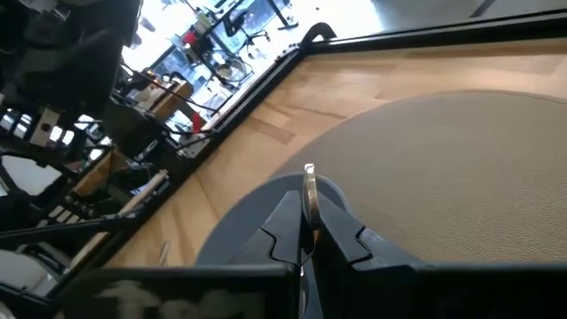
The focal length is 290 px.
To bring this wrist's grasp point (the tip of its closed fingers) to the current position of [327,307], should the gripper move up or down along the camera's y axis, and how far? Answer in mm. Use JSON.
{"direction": "down", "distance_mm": 23}

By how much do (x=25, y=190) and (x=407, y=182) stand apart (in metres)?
1.91

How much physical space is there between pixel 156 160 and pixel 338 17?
3.31 meters

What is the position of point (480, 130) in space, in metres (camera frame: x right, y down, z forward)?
(0.166, -0.022, 0.240)

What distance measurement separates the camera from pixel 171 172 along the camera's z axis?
0.57 m

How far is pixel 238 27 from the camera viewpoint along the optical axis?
430.2cm

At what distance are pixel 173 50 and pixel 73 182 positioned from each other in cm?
291.3

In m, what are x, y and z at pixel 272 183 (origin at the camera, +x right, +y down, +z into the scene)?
(-0.008, 0.023, 0.249)

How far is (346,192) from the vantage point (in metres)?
0.29

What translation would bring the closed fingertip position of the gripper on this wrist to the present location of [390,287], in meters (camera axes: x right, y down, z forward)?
(0.006, 0.002, -0.064)

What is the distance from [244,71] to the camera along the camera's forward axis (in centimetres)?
397.9

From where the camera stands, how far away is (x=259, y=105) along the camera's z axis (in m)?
0.60

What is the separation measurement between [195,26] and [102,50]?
4.21 metres

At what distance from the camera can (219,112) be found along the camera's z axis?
0.69 metres

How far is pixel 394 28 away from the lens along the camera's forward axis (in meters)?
0.42

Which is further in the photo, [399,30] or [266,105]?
[266,105]

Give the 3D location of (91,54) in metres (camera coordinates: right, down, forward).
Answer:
(-0.134, -0.072, 0.201)

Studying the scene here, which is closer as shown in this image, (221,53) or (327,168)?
(327,168)

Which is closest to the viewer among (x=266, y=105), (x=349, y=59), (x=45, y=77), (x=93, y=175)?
(x=45, y=77)

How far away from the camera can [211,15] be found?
12.971 feet

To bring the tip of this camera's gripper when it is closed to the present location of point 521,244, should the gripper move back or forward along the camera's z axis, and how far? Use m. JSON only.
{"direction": "forward", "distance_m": 0.062}

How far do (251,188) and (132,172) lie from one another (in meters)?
1.49

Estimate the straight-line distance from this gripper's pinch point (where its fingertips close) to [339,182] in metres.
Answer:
0.20

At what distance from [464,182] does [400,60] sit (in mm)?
225

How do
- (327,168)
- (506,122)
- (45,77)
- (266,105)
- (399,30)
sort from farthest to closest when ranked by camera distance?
(266,105) > (399,30) > (327,168) > (506,122) > (45,77)

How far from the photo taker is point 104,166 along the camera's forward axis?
4.694 feet
